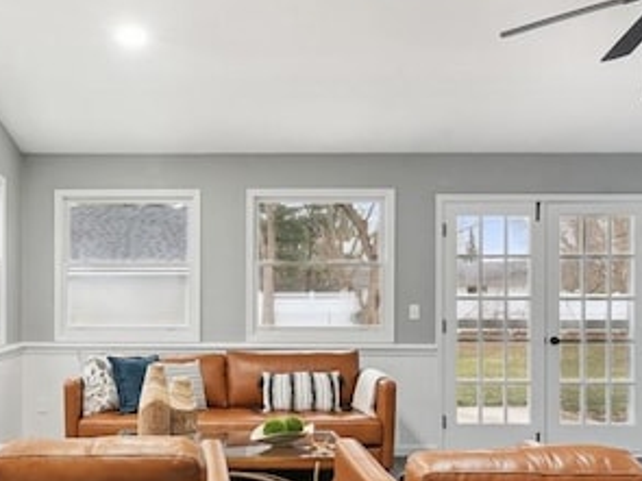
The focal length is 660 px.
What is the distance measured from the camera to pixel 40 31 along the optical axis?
3.46 metres

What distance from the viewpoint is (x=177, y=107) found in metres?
4.62

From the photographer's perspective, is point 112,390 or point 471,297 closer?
point 112,390

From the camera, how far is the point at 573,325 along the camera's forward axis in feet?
18.8

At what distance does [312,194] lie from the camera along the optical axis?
5.57 metres

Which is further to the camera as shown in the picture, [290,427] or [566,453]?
[290,427]

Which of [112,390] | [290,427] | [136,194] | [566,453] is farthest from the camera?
[136,194]

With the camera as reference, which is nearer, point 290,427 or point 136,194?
point 290,427

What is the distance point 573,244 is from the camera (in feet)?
19.1

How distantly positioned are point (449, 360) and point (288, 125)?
226cm

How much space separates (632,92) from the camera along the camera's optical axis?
4977 millimetres

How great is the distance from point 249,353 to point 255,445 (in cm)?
171

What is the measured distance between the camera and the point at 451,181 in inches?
226

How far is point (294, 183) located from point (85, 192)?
1.71 m

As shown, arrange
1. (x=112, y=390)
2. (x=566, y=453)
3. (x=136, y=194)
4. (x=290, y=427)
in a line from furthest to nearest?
(x=136, y=194)
(x=112, y=390)
(x=290, y=427)
(x=566, y=453)

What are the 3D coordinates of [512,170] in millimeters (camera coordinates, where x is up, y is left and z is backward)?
(528, -1456, -5818)

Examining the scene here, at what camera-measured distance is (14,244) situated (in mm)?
4842

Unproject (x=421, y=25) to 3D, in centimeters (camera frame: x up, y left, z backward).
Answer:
(114, -49, -387)

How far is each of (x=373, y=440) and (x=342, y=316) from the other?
1.32m

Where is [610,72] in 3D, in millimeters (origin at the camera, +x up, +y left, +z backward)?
(999, -1701, -4663)

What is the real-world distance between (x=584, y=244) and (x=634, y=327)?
2.48 feet

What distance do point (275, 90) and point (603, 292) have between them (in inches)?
124

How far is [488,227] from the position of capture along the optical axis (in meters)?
5.74
